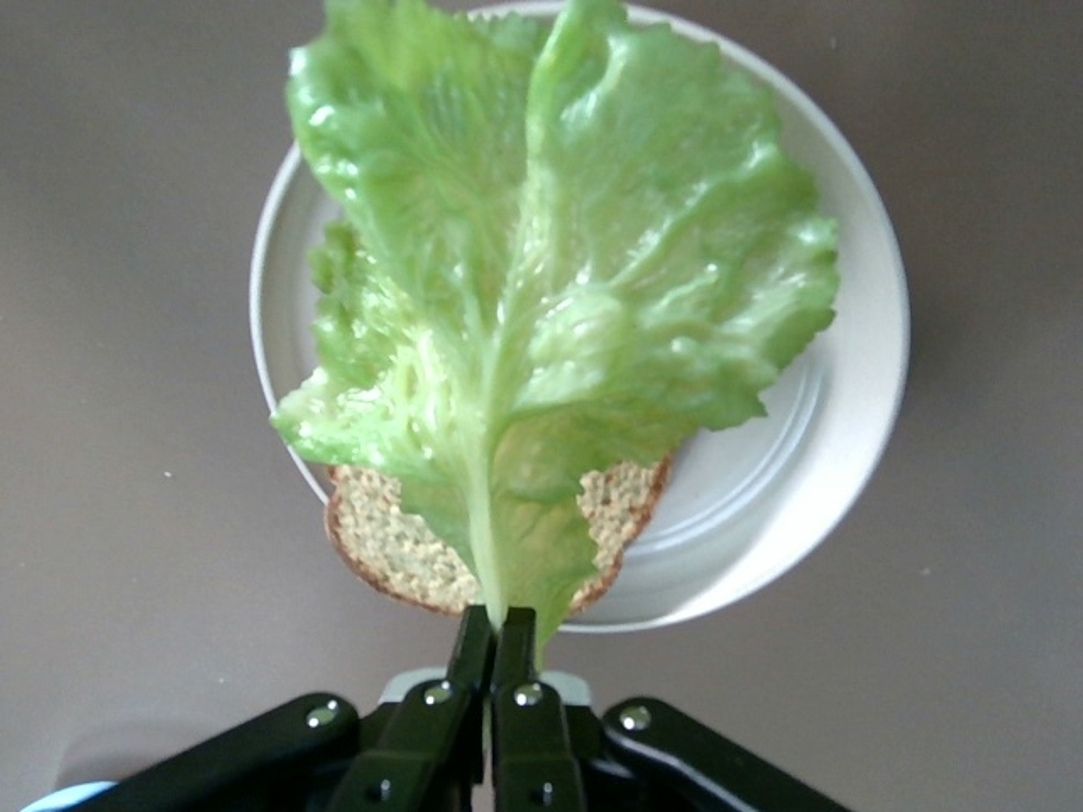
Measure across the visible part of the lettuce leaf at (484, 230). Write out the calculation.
Actual size ≈ 10.5 cm
Edge pixels: (289, 62), (716, 430)
Size in the image = √((716 − 289)² + (430 − 62)²) = 564 px
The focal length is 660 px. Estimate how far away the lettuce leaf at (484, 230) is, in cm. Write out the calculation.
Depth = focal length × actual size / size in the image = 660 × 10.5 / 564 = 12.3 cm
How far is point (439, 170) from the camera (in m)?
0.11
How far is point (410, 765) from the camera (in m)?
0.09
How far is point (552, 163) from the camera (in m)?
0.11
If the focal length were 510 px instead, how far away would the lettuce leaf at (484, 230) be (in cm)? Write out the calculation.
Depth = focal length × actual size / size in the image = 510 × 10.5 / 564 = 9.5 cm
